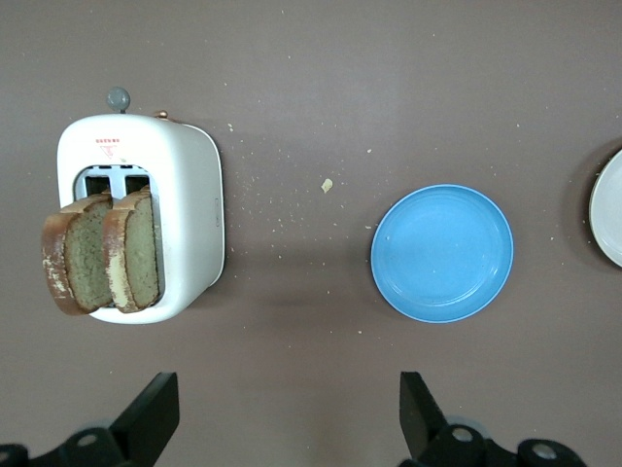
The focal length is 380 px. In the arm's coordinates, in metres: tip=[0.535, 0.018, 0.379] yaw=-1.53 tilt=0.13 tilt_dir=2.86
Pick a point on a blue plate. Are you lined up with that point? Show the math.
Blue plate: pixel (443, 245)
Going straight down, the gripper lands at: (317, 225)
Offset right in the image: about 0.180 m
Offset up in the image: about -0.032 m
Image right, in the arm's axes = (cos(yaw), sin(yaw)) = (cos(-1.53), sin(-1.53)) = (0.041, -0.999)
Image up, in the arm's axes = (-sin(yaw), cos(yaw)) = (0.999, 0.041)
Move = offset right * image right + offset up * image up = 0.180 * (0.041, -0.999) + (-0.032) * (0.999, 0.041) = (-0.025, -0.181) m
Goal = tip + move = (0.535, 0.018) + (-0.025, -0.181) = (0.510, -0.163) m
Length of the move = sqrt((-0.025)^2 + (-0.181)^2) = 0.183 m
Lined up (within 0.02 m)? 0.183 >= 0.02, so no
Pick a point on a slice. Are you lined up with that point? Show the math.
Slice: pixel (74, 268)
Going straight down, the gripper lands at: (317, 225)
Offset right in the image: about -0.207 m
Offset up in the image: about 0.005 m (as if seen from straight overhead; perspective puts the point's pixel below the landing spot)
Image right, in the arm's axes = (cos(yaw), sin(yaw)) = (cos(-1.53), sin(-1.53)) = (0.041, -0.999)
Image up, in the arm's axes = (-sin(yaw), cos(yaw)) = (0.999, 0.041)
Move = offset right * image right + offset up * image up = -0.207 * (0.041, -0.999) + 0.005 * (0.999, 0.041) = (-0.003, 0.207) m
Goal = tip + move = (0.535, 0.018) + (-0.003, 0.207) = (0.532, 0.225) m
Length of the move = sqrt((-0.003)^2 + 0.207^2) = 0.207 m
Lined up (within 0.02 m)? 0.207 >= 0.02, so no
